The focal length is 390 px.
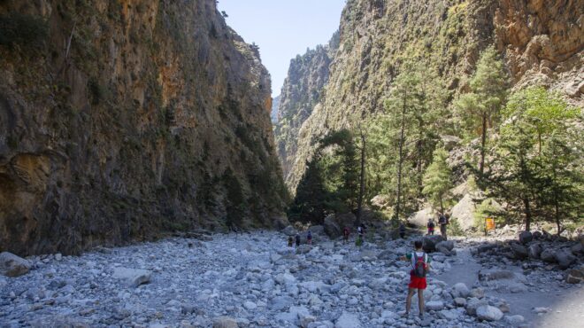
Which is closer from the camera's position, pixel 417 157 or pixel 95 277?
pixel 95 277

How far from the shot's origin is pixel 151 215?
77.8 feet

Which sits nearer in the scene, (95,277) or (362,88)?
(95,277)

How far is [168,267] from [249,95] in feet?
162

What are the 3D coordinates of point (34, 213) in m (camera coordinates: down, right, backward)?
(1.72, -9.03, -13.68)

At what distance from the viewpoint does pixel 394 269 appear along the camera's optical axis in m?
13.9

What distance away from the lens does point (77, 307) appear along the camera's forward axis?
28.9 feet

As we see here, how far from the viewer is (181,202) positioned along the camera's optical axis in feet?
98.4

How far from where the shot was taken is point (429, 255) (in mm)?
16125

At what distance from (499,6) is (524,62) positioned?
9.53 metres

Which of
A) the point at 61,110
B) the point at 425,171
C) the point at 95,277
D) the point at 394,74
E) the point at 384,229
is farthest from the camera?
the point at 394,74

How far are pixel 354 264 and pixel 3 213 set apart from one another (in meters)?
12.2

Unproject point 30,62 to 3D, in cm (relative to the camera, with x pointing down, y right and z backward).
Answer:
(-379, -979, -1458)

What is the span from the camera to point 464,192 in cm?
3406

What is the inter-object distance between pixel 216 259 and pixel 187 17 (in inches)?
1326

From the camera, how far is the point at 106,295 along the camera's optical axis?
384 inches

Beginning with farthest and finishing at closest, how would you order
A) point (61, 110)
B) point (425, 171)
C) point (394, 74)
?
point (394, 74)
point (425, 171)
point (61, 110)

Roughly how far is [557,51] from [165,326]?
49.1m

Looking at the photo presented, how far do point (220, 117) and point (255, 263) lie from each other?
35.3 meters

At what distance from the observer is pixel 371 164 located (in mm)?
40750

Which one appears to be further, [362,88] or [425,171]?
[362,88]

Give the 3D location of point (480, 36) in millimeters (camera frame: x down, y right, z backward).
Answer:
(-16464, 24495, -50500)

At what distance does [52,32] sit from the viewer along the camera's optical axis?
16266 millimetres
